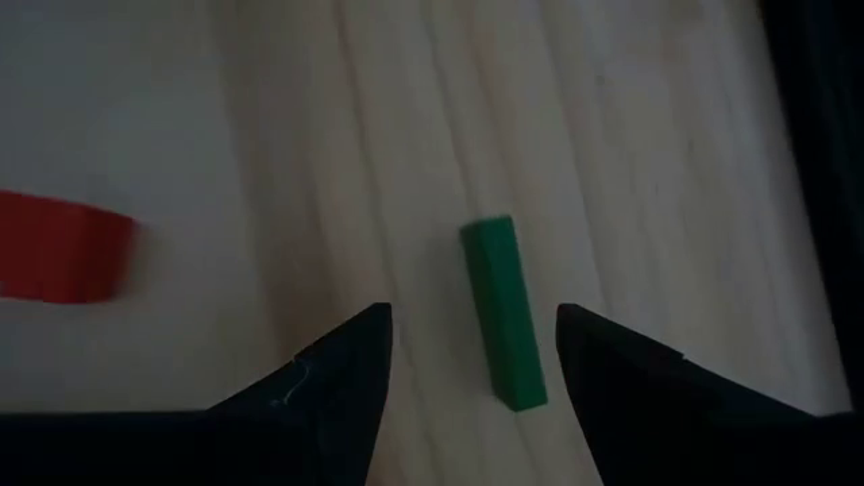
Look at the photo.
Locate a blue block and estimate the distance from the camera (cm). Not in view.
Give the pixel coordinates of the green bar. (502, 313)
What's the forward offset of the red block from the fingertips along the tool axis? Approx. 2.1 cm.
